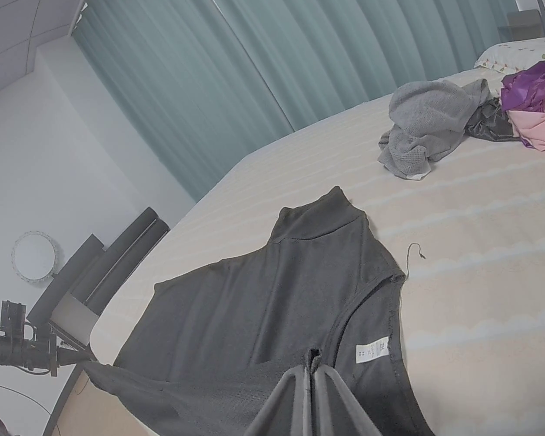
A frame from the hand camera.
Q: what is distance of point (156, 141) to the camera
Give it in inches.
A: About 93.5in
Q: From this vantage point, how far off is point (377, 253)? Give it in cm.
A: About 24.0cm
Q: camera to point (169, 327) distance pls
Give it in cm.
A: About 39.4cm
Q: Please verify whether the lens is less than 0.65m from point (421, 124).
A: Yep
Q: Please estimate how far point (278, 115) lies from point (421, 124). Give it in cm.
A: About 150.2cm
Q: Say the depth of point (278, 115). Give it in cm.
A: About 167.0cm
